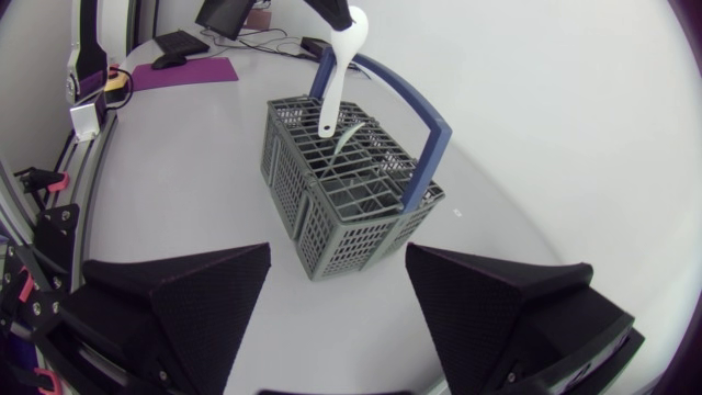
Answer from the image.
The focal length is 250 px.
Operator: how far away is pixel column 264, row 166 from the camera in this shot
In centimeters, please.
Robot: It's 35.7 centimeters away.
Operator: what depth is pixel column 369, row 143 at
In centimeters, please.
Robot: 30.4 centimeters or so.
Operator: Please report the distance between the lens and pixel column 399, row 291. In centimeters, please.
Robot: Estimated at 29.8 centimeters.
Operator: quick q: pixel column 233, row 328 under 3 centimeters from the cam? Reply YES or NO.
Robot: NO.
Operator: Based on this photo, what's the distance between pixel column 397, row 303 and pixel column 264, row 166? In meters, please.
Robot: Somewhere around 0.265 meters.
